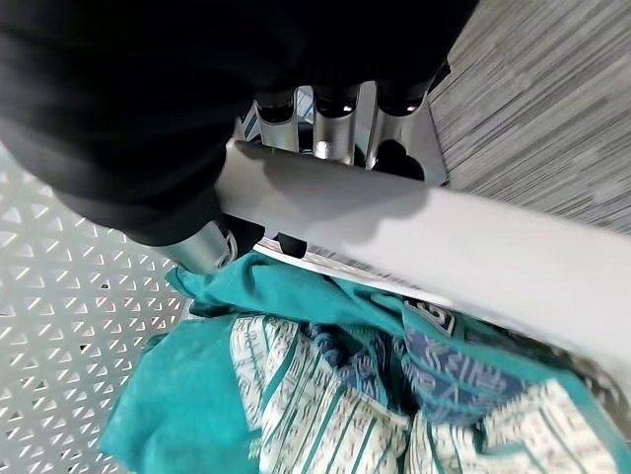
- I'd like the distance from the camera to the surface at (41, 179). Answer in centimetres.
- ~6.6 centimetres
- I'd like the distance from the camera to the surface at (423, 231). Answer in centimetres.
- ~8.1 centimetres
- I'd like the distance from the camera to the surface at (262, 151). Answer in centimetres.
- ~10.0 centimetres
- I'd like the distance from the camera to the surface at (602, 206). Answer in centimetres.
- ~69.4 centimetres
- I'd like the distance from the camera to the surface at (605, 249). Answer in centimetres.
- ~6.8 centimetres
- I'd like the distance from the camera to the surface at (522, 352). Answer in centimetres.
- ~13.8 centimetres
